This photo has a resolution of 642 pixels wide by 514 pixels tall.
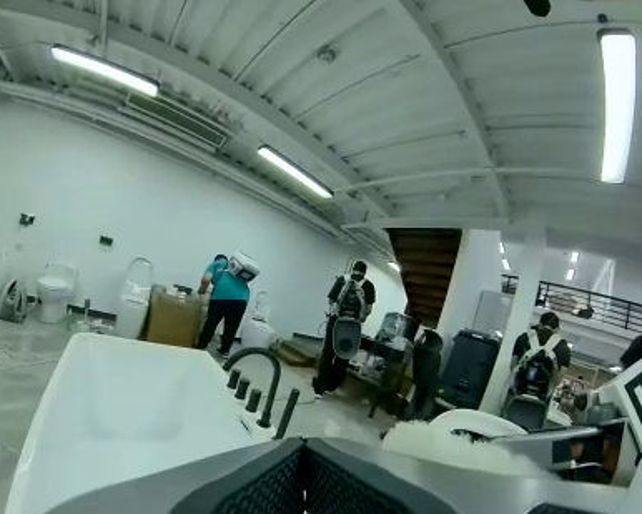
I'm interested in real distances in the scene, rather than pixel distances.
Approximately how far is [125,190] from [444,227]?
14.183 feet

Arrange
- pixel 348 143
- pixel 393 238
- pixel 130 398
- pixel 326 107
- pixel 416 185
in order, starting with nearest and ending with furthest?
pixel 130 398
pixel 326 107
pixel 348 143
pixel 416 185
pixel 393 238

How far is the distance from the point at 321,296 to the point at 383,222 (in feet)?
6.274

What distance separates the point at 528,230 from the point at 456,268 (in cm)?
107.5

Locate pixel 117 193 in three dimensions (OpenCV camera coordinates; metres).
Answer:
(-2.557, -0.947, 2.718)

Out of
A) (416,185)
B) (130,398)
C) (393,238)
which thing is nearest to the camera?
(130,398)

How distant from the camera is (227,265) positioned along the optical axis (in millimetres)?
2912

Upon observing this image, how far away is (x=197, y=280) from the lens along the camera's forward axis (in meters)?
3.433

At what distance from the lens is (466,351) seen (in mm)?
2759

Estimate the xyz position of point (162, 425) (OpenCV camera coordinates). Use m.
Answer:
(-0.804, 0.811, 0.929)

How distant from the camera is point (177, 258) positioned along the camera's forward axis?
324.6cm

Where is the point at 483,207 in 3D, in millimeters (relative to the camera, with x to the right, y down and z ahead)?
(2023, -698, 2981)

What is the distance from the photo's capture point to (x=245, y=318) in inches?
155.69

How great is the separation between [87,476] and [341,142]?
3.379m

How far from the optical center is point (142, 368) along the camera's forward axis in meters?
0.997

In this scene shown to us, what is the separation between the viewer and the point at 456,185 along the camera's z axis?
2915 millimetres

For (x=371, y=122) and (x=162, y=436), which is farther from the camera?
(x=371, y=122)

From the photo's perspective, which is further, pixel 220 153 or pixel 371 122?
pixel 220 153

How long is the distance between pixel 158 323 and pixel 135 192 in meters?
1.785

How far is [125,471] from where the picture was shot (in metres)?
0.596

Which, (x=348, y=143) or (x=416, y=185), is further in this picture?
(x=416, y=185)

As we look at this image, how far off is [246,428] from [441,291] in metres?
4.561

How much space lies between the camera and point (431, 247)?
4170 mm
